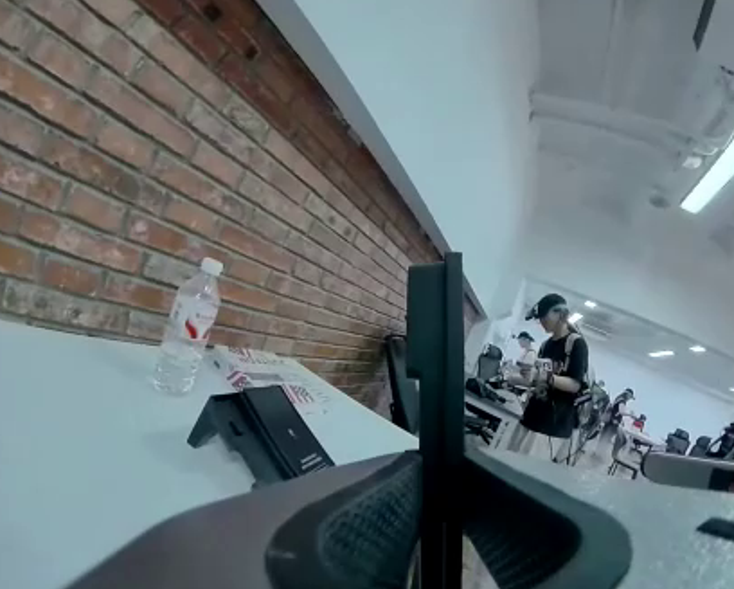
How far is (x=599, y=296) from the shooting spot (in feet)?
7.721

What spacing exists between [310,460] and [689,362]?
200.06 inches

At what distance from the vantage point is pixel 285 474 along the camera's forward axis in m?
0.287

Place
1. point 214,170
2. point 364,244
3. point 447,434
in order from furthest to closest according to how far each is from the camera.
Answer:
1. point 364,244
2. point 214,170
3. point 447,434

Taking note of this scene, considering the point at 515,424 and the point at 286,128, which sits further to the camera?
the point at 515,424

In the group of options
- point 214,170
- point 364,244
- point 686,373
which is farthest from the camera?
point 686,373

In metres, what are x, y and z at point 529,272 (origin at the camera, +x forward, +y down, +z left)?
(2.861, -0.292, -1.915)

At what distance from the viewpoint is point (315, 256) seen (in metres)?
0.848

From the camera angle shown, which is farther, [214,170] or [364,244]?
[364,244]

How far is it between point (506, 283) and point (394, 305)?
6.916 ft

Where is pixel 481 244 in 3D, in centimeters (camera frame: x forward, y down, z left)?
(165.1, -34.1, -72.7)

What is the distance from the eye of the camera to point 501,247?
2.141 meters

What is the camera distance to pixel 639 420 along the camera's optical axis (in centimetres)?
253.3

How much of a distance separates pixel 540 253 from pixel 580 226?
57.1 centimetres

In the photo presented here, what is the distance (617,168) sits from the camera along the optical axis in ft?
5.535

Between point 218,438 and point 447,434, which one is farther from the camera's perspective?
point 218,438

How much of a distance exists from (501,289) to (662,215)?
82.32 inches

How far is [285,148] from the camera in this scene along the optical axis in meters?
0.642

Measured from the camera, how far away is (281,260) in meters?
0.756

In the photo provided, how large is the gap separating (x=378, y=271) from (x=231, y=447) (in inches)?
35.96

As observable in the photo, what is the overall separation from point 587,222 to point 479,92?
2.492m

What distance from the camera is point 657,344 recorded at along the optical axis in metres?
2.496

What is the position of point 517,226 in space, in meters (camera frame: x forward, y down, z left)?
(2.429, -0.724, -1.472)
